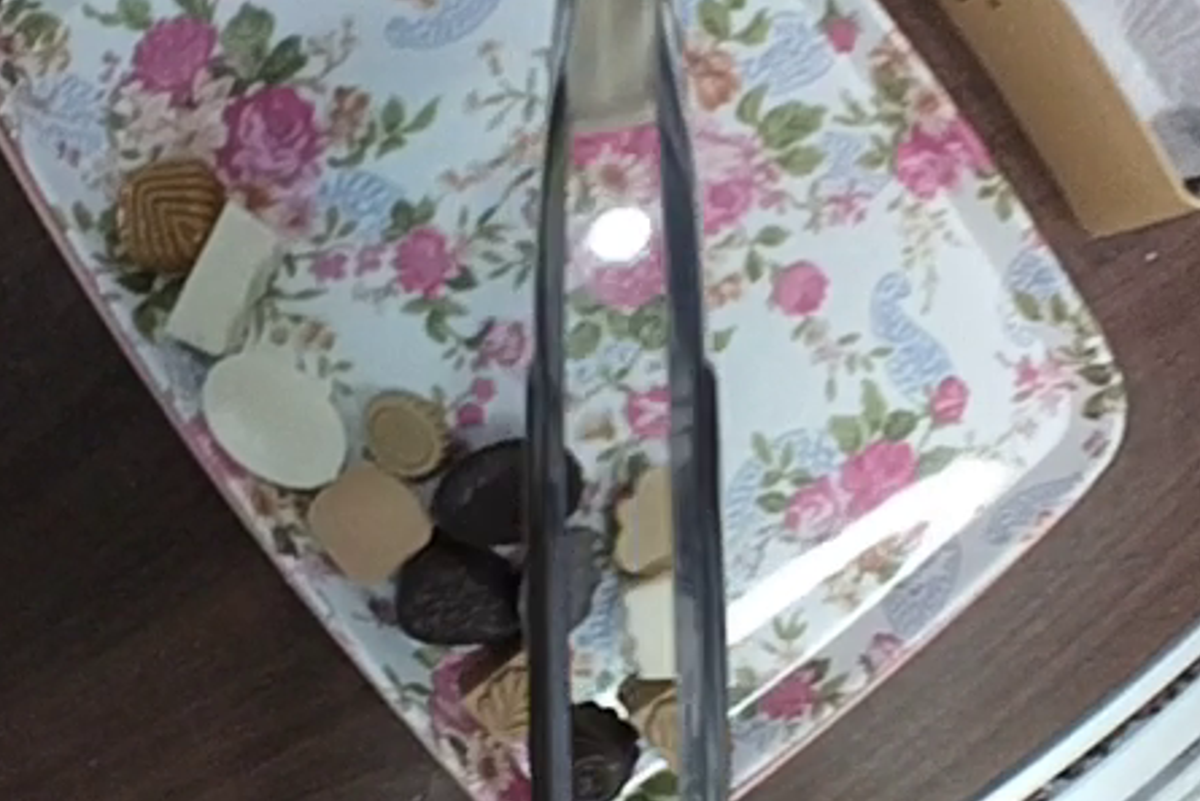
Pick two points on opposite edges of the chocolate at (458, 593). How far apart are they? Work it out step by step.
Real size ≈ 2.5 cm
Opposite edges: (458, 540), (458, 643)
Apparent size = 643 - 540 = 103 px
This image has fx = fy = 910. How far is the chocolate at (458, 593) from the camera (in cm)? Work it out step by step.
Distance = focal length × real size / apparent size = 910 × 2.5 / 103 = 22.1 cm
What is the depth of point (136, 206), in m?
0.201
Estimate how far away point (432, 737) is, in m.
0.213
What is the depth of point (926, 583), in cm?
23.9
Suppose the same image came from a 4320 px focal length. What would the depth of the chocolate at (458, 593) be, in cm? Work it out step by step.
Distance = focal length × real size / apparent size = 4320 × 2.5 / 103 = 104.9 cm
